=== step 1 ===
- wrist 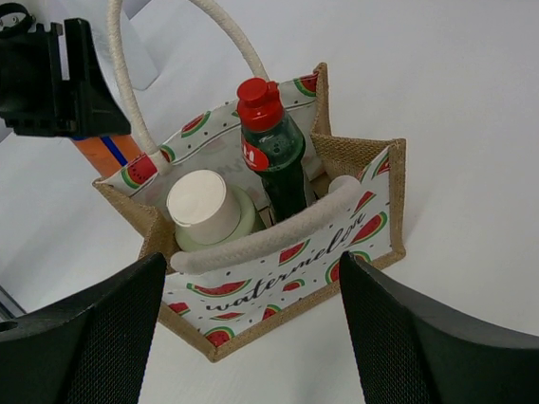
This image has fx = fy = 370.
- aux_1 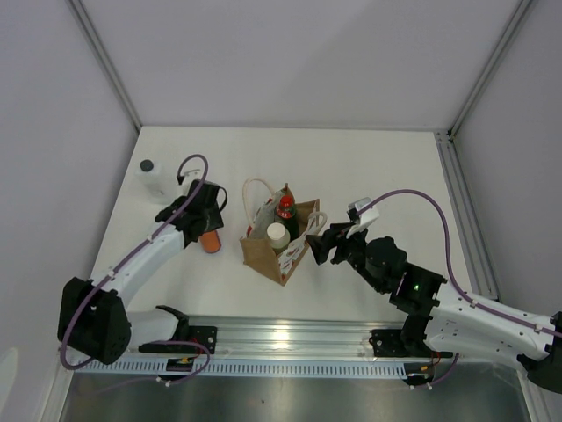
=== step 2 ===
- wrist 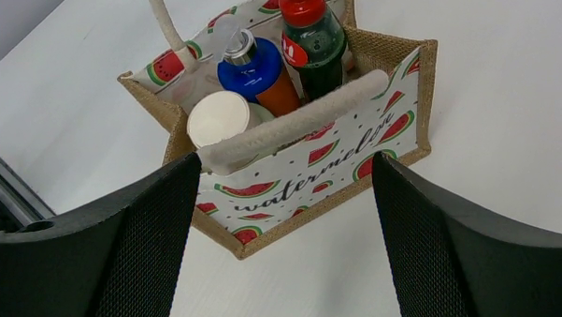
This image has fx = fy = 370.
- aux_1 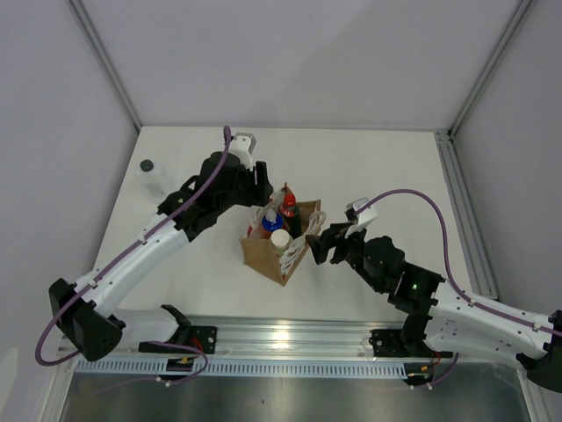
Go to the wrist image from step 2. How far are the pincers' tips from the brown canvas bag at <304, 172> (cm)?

about 12.2 cm

